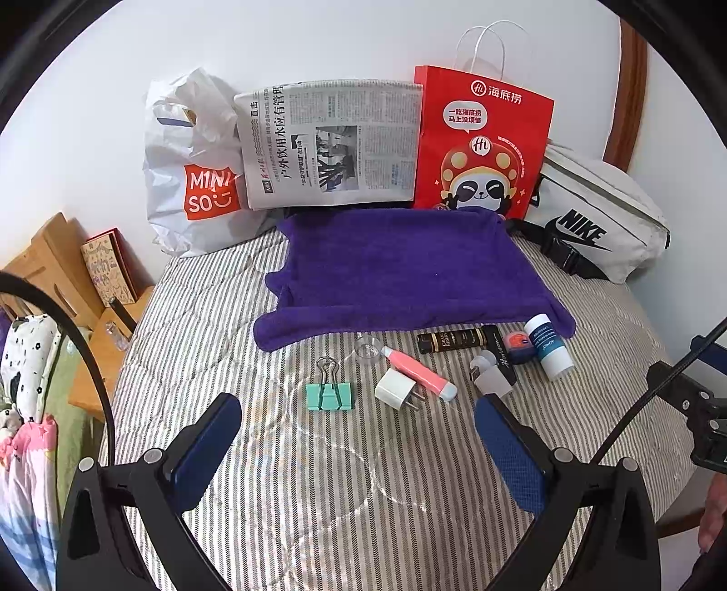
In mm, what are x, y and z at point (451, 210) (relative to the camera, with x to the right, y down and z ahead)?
(155, -174, 424)

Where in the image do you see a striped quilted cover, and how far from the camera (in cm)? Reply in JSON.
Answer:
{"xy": [282, 455], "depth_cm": 22.2}

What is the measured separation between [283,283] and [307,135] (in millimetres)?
225

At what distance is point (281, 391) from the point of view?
26.5 cm

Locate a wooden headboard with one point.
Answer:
(50, 268)

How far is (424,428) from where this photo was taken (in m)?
0.239

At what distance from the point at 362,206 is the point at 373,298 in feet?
0.568

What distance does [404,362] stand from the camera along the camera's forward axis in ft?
0.898

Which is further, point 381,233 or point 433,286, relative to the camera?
point 381,233

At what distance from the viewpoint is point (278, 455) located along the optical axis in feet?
0.727

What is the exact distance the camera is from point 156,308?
339 millimetres

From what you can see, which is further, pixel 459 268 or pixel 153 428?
pixel 459 268

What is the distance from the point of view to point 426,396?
26.1cm

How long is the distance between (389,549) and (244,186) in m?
0.438

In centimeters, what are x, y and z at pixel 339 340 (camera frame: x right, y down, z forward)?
(-2.0, 2.8, 30.4)

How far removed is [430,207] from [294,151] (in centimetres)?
23.8

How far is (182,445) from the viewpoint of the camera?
0.066 meters

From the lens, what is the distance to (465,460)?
214 mm

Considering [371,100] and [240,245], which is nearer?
[371,100]
